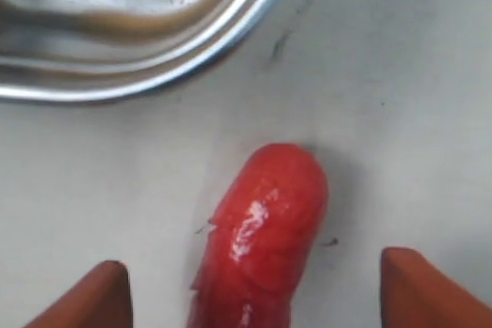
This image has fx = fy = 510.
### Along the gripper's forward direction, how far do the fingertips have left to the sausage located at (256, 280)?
7 millimetres

